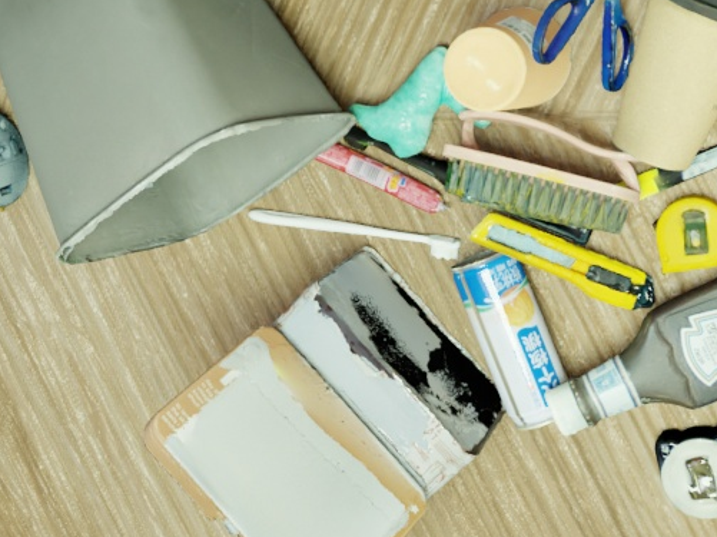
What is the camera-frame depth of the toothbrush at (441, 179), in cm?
102.3
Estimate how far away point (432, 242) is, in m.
1.050
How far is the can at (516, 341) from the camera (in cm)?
100.9
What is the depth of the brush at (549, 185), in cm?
96.8
